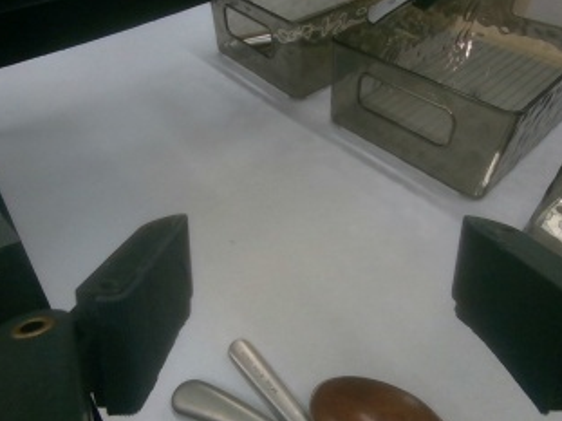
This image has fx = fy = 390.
**Okay, the brown spoon seen at (374, 403) versus the surface at (60, 270): which one's closer to the camera?
a. the brown spoon seen at (374, 403) b. the surface at (60, 270)**
a.

**Camera distance of the surface at (121, 159)?
a. 34.3 centimeters b. 154.4 centimeters c. 72.7 centimeters**
a.

**So which is further, the surface at (208, 154) or the surface at (344, 327)?
a. the surface at (344, 327) b. the surface at (208, 154)**
b.

**How much farther from the viewer is the surface at (295, 105) than the surface at (360, 299)?
a. 20.6 centimeters b. 14.1 centimeters**
b.

**what is distance between the surface at (360, 299) and the surface at (295, 105)
a. 145.9 centimeters b. 76.9 centimeters c. 40.5 centimeters d. 21.4 centimeters**
d.

**What's the camera's distance to the surface at (510, 317)?
a. 8.1 centimeters b. 16.2 centimeters c. 11.4 centimeters**
a.

**Judging from the image, how far is the surface at (510, 317) from the surface at (60, 270)?
a. 48.2 centimeters b. 27.4 centimeters c. 84.9 centimeters d. 15.6 centimeters**
b.

